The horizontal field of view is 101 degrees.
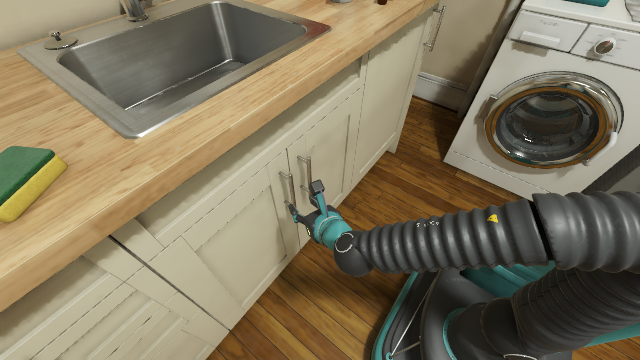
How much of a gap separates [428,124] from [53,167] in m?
1.910

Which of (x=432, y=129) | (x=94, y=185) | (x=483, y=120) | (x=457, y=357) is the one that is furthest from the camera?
(x=432, y=129)

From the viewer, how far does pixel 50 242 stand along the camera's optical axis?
0.297 meters

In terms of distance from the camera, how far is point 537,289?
453 mm

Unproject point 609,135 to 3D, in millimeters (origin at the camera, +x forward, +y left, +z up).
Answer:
(1014, -1104, 170)

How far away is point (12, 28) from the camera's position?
0.597m

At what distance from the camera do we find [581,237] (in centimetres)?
27.2

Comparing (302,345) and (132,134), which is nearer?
(132,134)

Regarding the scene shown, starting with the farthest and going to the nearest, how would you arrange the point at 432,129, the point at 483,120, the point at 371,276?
the point at 432,129, the point at 483,120, the point at 371,276

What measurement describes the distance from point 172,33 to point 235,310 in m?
0.859

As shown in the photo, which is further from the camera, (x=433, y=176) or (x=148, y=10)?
(x=433, y=176)

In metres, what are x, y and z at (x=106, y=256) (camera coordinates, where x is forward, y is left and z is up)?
(0.402, 0.323, -0.116)

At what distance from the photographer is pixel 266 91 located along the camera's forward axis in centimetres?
49.1

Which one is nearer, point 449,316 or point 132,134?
point 132,134

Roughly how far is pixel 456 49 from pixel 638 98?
980 millimetres

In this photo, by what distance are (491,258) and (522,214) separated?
0.207 feet

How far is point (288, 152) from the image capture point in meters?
0.676

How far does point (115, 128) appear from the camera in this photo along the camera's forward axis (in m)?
0.418

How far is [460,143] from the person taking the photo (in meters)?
1.462

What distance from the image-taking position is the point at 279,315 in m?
1.080

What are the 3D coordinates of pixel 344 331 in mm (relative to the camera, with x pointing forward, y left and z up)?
(1042, -96, -594)

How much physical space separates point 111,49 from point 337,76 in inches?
22.35

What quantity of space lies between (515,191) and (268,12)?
1488mm
